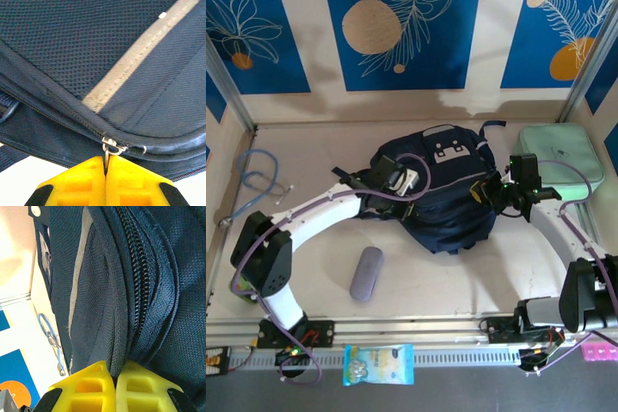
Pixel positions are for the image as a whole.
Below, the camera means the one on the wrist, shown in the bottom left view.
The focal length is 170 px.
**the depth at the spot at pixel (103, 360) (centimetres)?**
8.6cm

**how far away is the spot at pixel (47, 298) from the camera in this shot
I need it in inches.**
25.6in

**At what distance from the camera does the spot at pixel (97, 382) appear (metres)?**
0.072m

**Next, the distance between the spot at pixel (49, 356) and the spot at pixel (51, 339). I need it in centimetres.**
10.8cm

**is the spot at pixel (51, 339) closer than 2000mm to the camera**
yes

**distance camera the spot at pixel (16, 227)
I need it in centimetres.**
50.4cm

